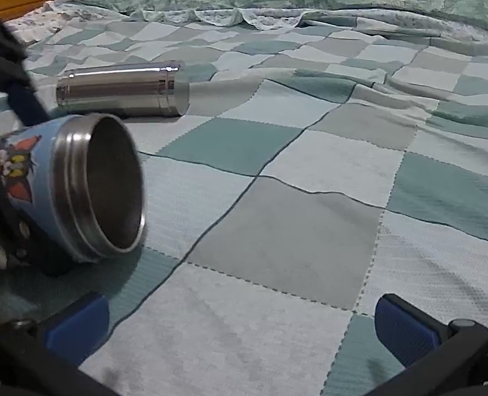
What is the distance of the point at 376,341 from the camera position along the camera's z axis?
0.163 metres

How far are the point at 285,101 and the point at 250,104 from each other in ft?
0.132

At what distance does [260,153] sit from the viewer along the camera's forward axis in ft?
1.112

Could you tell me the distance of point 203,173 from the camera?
0.311 metres

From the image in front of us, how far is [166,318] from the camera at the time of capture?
18.3cm

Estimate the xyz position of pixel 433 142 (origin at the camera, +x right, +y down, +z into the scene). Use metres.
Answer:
(0.177, -0.052, 0.351)

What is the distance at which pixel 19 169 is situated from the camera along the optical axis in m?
0.177

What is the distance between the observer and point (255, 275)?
208 mm

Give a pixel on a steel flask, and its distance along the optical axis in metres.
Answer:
(122, 90), 0.421 metres

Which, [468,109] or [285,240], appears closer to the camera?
[285,240]

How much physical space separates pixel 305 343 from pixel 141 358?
70 mm

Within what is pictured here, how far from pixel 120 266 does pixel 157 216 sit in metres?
0.052

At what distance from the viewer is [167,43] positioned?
0.829 m

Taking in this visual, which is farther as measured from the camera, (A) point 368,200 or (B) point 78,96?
(B) point 78,96

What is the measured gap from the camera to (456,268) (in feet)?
0.663

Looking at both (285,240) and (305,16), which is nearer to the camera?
(285,240)

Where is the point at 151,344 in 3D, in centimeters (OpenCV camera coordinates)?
(-4.0, 6.4, 16.7)

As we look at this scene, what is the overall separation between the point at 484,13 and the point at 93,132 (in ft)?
2.955
